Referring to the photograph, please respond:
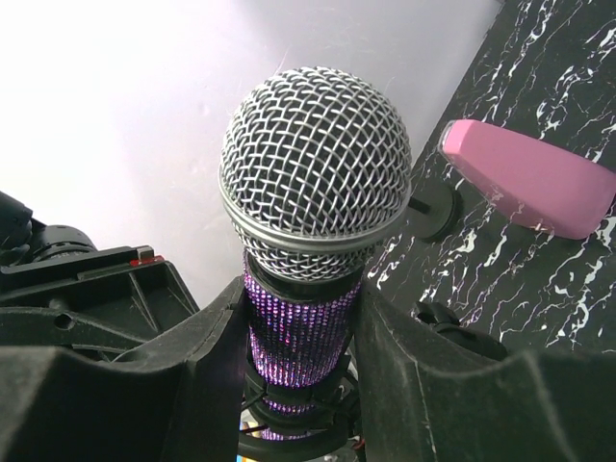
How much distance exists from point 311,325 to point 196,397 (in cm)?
6.1

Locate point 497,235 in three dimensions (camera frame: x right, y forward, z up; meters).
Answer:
(0.276, 0.549, -0.001)

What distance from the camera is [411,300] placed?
26.03 inches

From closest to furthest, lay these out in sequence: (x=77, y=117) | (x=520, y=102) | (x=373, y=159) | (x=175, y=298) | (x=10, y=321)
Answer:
(x=373, y=159) → (x=10, y=321) → (x=175, y=298) → (x=520, y=102) → (x=77, y=117)

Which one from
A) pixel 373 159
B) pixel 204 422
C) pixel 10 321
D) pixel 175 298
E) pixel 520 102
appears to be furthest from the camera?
pixel 520 102

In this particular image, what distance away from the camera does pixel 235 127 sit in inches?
3.48

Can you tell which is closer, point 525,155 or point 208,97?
point 525,155

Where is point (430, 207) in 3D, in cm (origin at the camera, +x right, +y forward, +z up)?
(21.7, 66.9, 4.9)

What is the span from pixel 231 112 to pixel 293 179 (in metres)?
0.664

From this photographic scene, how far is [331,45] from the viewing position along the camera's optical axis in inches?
27.18

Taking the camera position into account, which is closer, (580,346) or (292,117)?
(292,117)

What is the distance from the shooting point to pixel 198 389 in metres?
0.061

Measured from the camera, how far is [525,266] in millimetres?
496

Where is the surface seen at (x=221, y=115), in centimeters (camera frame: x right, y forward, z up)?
(-15.9, 69.3, 22.0)

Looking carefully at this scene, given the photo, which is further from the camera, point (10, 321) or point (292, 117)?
point (10, 321)

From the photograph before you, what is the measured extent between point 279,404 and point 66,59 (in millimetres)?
675

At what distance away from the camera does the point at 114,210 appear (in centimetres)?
71.4

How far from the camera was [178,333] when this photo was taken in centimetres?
8.9

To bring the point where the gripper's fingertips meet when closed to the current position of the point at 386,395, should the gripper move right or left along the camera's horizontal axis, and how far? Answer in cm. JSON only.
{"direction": "right", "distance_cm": 1.7}

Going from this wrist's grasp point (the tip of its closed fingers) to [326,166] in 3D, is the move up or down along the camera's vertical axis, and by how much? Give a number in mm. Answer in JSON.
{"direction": "up", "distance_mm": 34}

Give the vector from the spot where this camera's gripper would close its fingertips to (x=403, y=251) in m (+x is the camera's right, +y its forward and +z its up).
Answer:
(0.183, 0.571, -0.012)

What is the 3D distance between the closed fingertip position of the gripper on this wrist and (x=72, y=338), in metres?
0.128

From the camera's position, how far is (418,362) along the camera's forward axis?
2.68 inches

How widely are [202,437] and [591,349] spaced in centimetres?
47.2

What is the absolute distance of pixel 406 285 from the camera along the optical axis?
2.242 feet

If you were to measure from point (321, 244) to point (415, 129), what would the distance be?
78.7 centimetres

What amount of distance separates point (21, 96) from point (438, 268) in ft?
2.417
